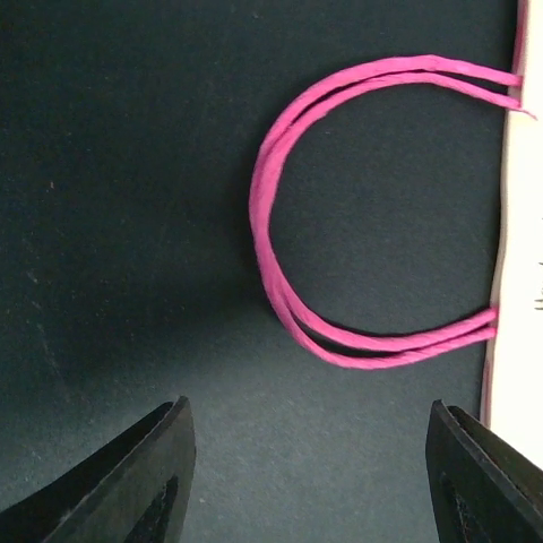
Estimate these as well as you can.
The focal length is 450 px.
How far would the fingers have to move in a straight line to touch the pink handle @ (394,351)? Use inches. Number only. 2.3
